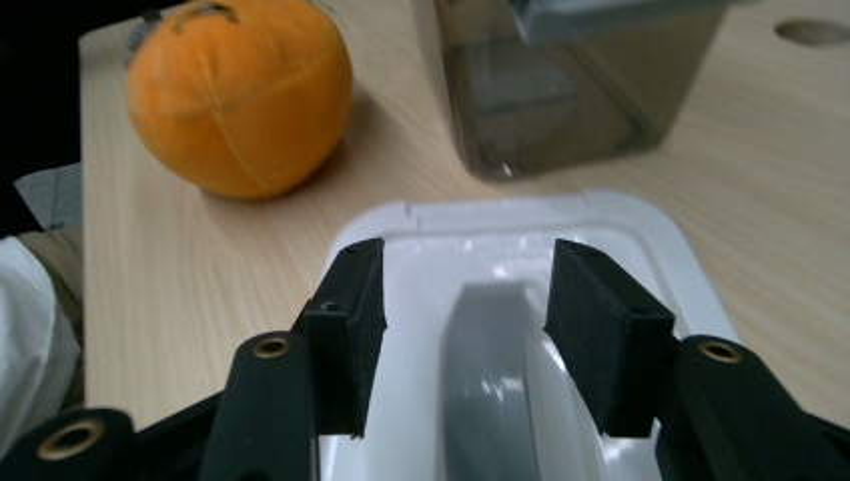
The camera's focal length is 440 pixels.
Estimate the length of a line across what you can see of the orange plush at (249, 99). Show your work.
Real span ≈ 11.2 cm
Opposite edges: (129, 99), (349, 99)
Span in the image = 349 − 129 = 220 px
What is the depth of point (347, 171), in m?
0.280
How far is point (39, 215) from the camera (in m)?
1.422
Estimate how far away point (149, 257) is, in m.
0.249
